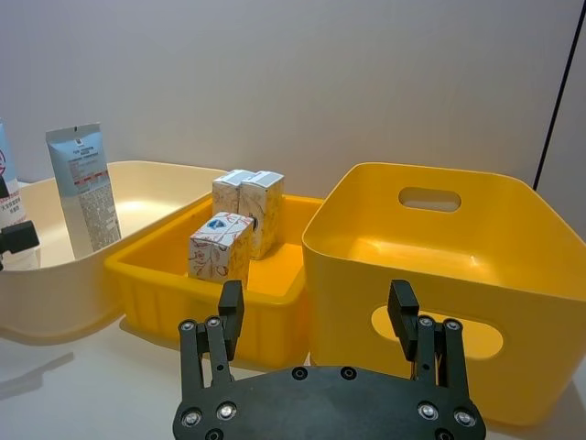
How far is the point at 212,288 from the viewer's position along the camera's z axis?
0.283 meters

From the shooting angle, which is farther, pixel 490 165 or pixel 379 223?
pixel 379 223

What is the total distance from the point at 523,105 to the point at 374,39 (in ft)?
0.635

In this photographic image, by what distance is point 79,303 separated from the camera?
31.6 centimetres

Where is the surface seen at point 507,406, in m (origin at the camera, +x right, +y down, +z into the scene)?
(0.146, 0.128, 0.245)

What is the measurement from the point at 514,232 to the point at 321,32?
34.1cm

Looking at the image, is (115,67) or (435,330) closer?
(435,330)

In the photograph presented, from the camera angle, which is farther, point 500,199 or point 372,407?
point 500,199

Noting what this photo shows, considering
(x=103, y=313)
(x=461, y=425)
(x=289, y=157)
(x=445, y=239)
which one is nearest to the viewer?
(x=461, y=425)

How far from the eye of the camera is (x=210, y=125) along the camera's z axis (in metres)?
0.566

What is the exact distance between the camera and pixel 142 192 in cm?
63.9

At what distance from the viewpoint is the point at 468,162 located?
45.8 cm

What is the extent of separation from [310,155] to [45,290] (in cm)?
36.0

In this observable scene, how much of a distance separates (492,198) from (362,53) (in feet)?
0.813

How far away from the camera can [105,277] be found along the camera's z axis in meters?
0.326

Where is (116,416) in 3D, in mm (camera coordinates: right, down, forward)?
(-128, 142, 257)

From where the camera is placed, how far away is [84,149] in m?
0.366

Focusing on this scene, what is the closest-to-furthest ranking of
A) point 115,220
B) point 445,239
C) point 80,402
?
point 80,402, point 115,220, point 445,239

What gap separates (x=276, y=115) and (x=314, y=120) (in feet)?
0.193

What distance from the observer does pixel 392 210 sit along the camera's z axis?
0.502 m

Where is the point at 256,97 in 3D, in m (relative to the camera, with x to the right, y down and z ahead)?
(-0.055, -0.178, 0.524)

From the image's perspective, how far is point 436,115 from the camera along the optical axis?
452mm

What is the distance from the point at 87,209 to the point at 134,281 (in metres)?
0.116
